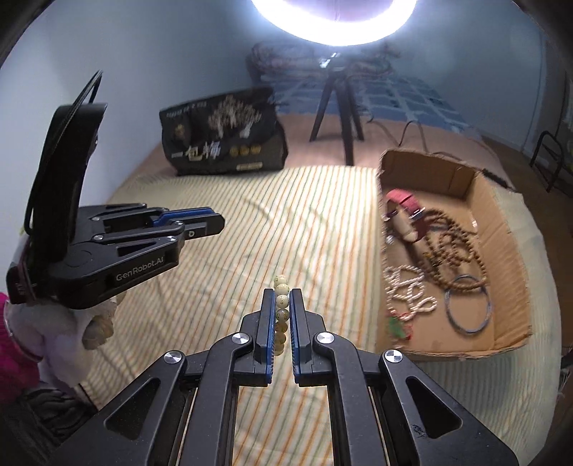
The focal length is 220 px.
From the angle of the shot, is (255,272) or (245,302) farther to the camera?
(255,272)

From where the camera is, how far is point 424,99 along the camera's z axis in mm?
662

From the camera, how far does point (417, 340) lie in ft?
0.554

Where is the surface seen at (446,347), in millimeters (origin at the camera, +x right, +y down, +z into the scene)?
(166, 110, 154)

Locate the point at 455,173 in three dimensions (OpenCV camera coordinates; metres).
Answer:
(0.263, -0.098, 0.247)

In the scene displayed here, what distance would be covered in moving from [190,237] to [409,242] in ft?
0.792

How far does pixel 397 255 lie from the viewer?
233 millimetres

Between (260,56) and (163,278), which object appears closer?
(163,278)

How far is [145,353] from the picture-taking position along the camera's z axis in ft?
0.671

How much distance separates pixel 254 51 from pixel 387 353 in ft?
4.171

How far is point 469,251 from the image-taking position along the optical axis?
0.210 meters

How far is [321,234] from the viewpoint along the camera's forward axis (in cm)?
27.4

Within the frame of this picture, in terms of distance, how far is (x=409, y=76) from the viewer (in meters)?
1.016

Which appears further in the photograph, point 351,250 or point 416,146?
point 416,146

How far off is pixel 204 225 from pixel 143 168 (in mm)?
490

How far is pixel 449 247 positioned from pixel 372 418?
26.6 centimetres

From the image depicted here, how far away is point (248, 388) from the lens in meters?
0.174

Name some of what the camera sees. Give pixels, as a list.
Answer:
- open cardboard box (508, 233)
- cream bead bracelet (281, 301)
